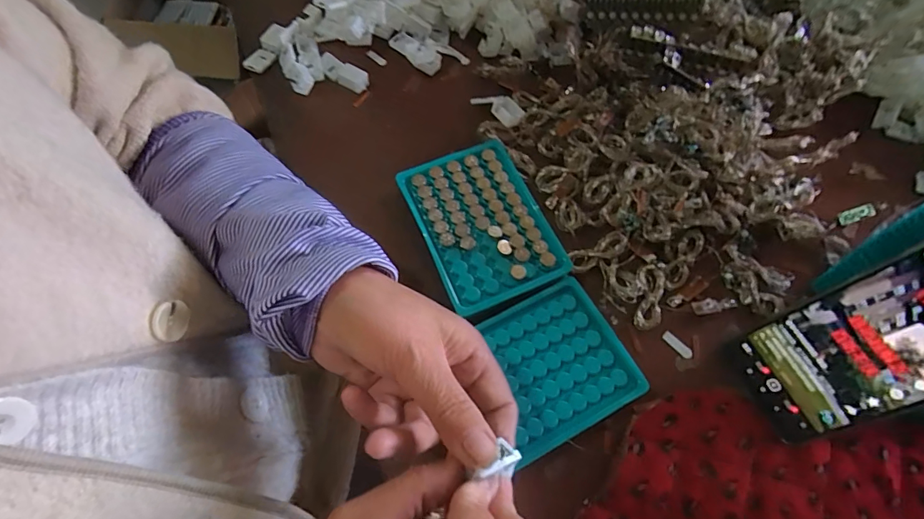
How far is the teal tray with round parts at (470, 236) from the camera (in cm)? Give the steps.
Endpoints: (450, 153), (516, 296)
Physical size ≈ 12.6 cm
Size in the image = sqrt((516 - 450)^2 + (296 - 153)^2) = 157 px
Focal length ≈ 420 px
Depth = focal length * physical size / size in the image = 420 * 12.6 / 157 = 33.7 cm
